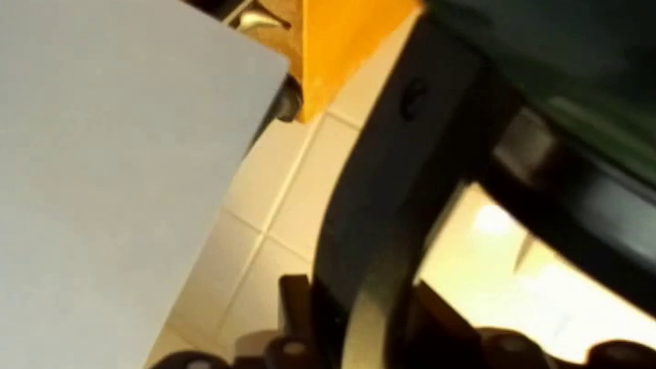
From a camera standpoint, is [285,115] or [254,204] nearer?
[285,115]

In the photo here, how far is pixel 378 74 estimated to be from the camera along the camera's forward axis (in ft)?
1.75

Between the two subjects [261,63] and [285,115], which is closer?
[261,63]

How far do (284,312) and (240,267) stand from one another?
434 mm

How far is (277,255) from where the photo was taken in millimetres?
563

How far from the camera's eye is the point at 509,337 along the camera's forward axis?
0.438 feet

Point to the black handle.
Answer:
[392, 172]

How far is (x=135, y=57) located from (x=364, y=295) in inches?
3.30

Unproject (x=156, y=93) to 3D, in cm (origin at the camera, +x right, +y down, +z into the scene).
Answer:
(-4.3, -2.3, 16.4)

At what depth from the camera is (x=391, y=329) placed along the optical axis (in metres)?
0.14

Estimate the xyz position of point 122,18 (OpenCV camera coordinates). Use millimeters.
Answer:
(-52, -42, 165)

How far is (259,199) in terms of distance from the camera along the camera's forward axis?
1.857ft

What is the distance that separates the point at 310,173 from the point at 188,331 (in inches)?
7.32

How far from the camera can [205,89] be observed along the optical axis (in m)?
0.16

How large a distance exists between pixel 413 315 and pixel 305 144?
412mm

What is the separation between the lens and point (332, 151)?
545 mm

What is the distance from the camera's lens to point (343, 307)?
135 mm

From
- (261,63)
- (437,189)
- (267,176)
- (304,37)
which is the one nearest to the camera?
(437,189)
